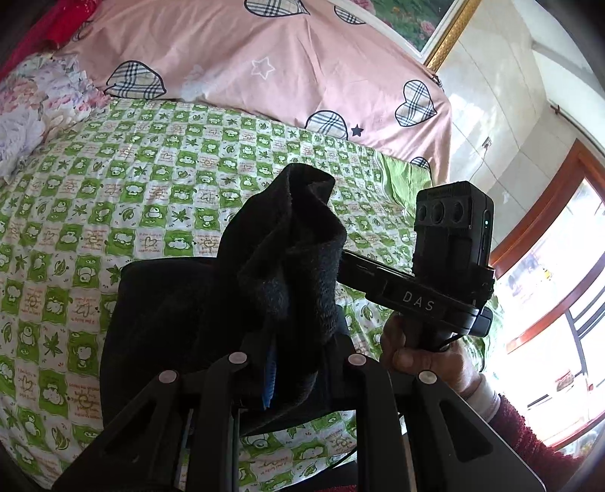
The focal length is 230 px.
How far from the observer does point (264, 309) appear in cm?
9.9

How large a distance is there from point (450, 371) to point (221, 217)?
13.51 inches

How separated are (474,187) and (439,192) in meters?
0.042

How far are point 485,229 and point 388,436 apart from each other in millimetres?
153

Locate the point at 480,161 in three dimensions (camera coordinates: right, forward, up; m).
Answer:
(1.314, 1.188, 0.666)

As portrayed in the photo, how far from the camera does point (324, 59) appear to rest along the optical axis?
45.8cm

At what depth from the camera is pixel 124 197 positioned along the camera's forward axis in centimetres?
26.8

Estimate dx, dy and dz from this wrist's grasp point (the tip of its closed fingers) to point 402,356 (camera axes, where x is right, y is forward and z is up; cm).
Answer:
(8.0, 2.2, -4.3)

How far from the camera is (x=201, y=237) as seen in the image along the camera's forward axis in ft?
0.974

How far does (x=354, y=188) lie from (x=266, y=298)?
1.766 ft

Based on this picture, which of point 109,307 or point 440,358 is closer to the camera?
point 440,358

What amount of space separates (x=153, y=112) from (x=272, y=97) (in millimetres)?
296

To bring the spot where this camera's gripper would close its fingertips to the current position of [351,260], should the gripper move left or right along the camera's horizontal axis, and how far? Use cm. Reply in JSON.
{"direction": "right", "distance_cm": 3.3}

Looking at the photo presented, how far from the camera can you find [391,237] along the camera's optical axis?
509 mm

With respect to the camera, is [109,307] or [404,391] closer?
[404,391]

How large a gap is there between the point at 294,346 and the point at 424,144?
975mm

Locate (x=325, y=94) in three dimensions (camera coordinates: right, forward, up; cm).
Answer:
(7.9, 53.4, 44.6)

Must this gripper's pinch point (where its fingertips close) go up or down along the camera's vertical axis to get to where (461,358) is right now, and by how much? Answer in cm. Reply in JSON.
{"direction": "down", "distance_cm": 5.1}

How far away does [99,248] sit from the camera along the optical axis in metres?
0.208

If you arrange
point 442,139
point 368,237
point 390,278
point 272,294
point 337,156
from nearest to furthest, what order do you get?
point 272,294, point 390,278, point 368,237, point 337,156, point 442,139

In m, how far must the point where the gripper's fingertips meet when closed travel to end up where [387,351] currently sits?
0.102

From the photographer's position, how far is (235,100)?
0.462 meters

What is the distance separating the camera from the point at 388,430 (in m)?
0.045

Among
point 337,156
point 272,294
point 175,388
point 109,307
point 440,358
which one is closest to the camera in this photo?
point 175,388

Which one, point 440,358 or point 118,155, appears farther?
point 118,155

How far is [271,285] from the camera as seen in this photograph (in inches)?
3.79

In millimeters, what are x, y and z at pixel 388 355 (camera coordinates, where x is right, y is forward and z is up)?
(77, 172, -85)
